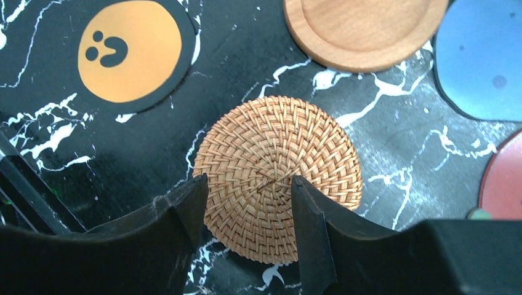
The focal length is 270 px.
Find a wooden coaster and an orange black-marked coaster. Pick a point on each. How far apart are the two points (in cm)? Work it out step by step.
Wooden coaster: pixel (359, 36), depth ≈ 14.9 cm
Orange black-marked coaster: pixel (135, 40), depth ≈ 17.3 cm
Offset across the image ≈ 13.8 cm
Depth offset = 17.3 − 14.9 = 2.4 cm
Straight-line distance = √(offset across the image² + depth offset²) = √(13.8² + 2.4²) = 14.0 cm
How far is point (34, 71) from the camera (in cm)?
18.6
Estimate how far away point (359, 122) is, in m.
0.155
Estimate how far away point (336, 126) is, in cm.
15.2
